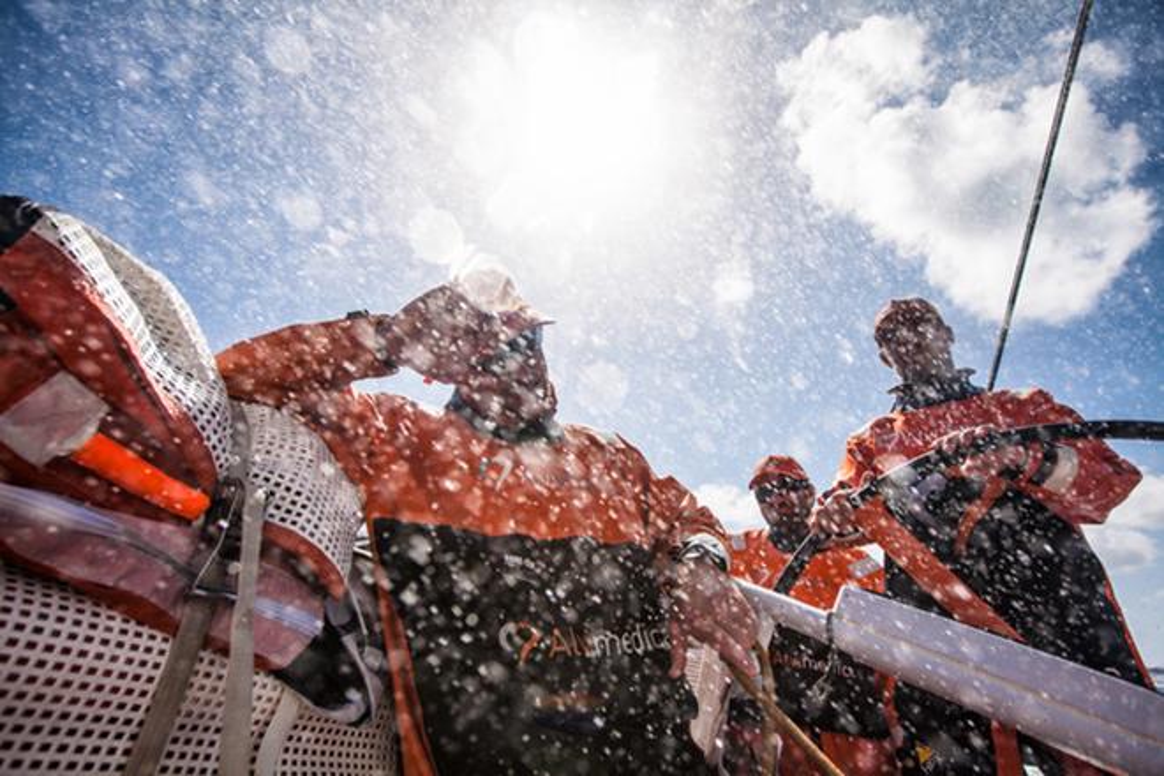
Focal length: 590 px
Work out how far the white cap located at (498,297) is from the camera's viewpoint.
around 42.8 in

